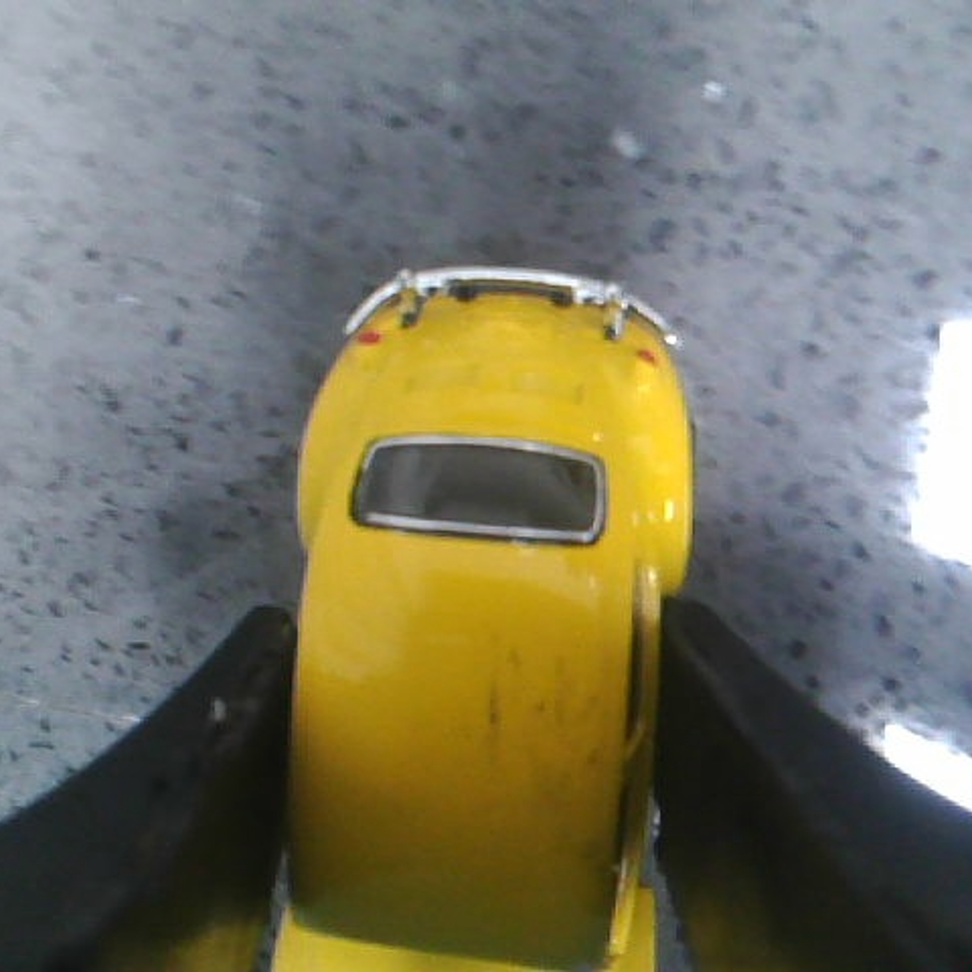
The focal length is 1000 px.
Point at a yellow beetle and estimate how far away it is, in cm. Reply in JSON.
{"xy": [495, 466], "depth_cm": 9.7}
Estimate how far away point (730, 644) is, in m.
0.102
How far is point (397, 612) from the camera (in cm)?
9.3
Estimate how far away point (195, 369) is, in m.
0.142
